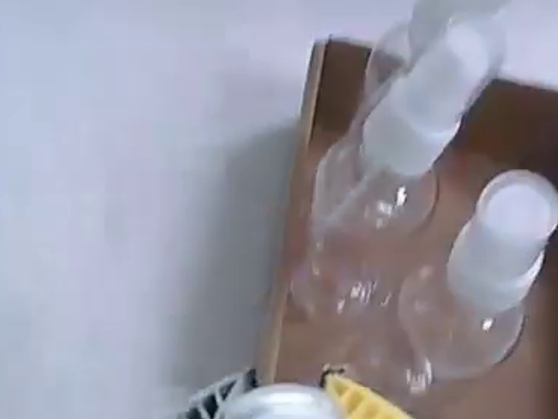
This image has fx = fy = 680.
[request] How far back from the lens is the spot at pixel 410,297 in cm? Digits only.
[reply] 28
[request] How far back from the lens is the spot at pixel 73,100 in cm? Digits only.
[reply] 31
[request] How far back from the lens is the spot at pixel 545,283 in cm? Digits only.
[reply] 30
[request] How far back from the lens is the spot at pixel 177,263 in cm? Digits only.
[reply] 28
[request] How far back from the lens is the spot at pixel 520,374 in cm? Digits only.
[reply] 28
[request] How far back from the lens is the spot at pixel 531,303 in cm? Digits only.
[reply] 30
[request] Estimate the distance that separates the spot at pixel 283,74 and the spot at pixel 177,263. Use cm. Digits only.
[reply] 10
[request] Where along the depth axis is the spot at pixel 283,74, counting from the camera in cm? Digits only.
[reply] 32
